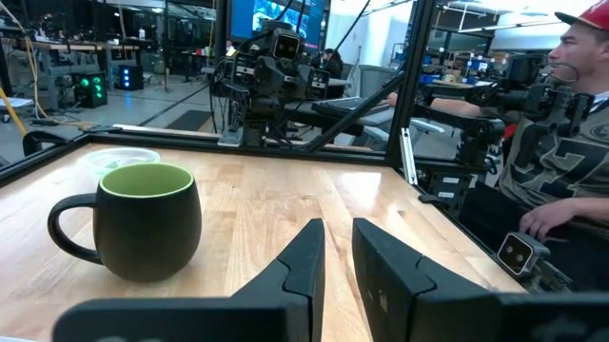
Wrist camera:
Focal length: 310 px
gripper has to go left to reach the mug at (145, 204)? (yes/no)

Yes.

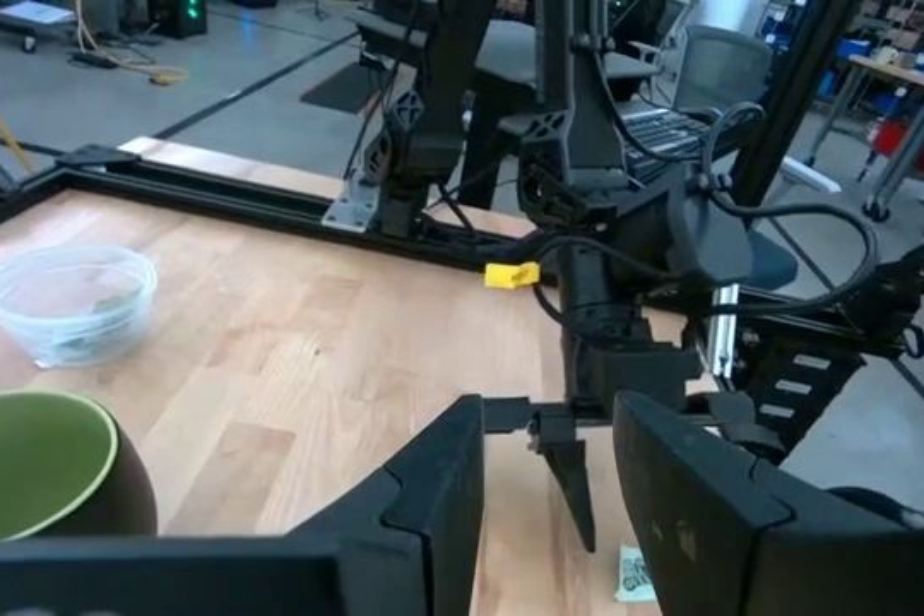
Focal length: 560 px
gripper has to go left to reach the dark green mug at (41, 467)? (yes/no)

Yes.

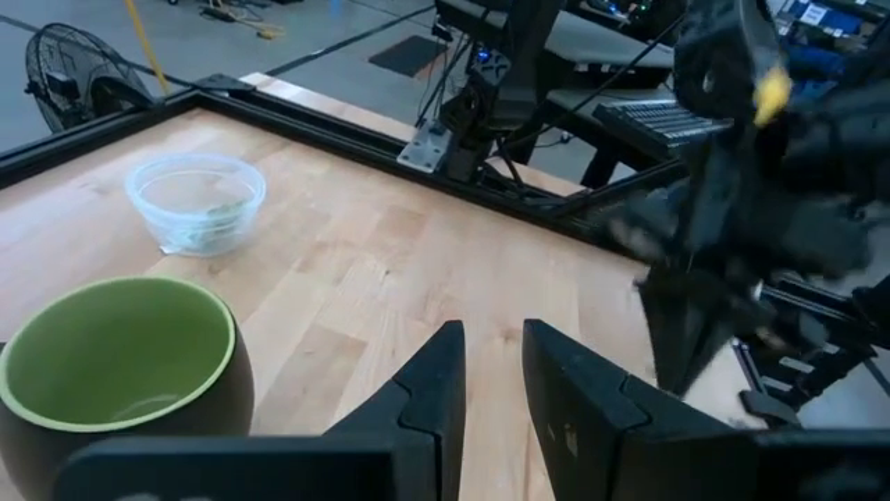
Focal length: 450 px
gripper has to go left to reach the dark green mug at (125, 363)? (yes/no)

Yes.

